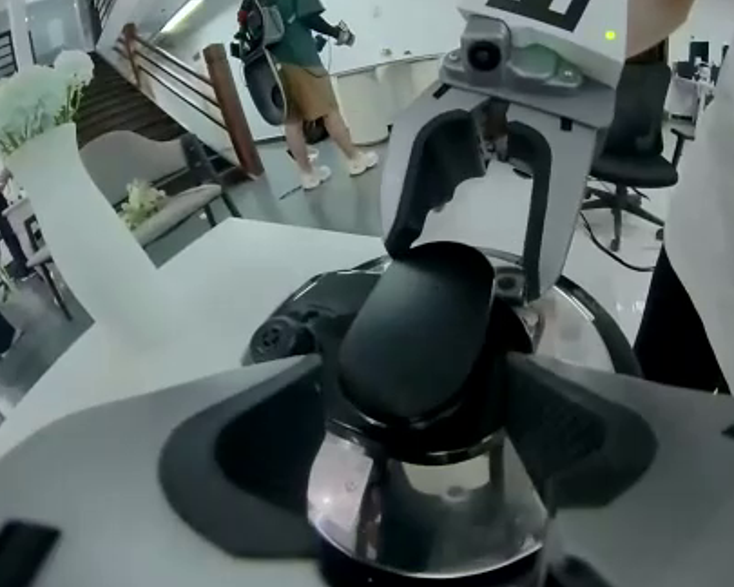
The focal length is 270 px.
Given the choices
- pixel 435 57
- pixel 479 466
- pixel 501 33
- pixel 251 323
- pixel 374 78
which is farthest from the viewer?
pixel 374 78

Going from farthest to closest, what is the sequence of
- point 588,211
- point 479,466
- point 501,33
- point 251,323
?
point 588,211 → point 251,323 → point 479,466 → point 501,33

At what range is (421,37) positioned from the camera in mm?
1781

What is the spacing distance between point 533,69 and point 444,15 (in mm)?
2764

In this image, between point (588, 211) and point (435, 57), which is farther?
point (435, 57)

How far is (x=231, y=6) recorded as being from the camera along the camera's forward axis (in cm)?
227.5

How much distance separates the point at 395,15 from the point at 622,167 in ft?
7.94

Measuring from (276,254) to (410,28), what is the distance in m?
2.77

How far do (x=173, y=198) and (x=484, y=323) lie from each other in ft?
3.60

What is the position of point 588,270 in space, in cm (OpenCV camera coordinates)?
(106.6, -6.0, 108.1)

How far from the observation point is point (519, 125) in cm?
10.8

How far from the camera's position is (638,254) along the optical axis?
1021mm

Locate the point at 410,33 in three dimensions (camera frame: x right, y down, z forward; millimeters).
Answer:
(314, -2387, 1796)

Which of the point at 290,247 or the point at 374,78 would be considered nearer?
the point at 290,247

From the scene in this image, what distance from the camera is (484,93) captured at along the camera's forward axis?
113mm

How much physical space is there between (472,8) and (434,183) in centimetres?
10.7

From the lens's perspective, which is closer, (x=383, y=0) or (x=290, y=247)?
(x=290, y=247)

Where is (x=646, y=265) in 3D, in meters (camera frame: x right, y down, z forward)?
(1.392, -0.057, 0.966)

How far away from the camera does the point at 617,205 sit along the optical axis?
1.10m

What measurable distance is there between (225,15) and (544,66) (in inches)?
186.04

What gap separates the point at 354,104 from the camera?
2195 mm

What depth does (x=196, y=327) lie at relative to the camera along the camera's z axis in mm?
310

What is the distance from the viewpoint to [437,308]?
0.386 feet
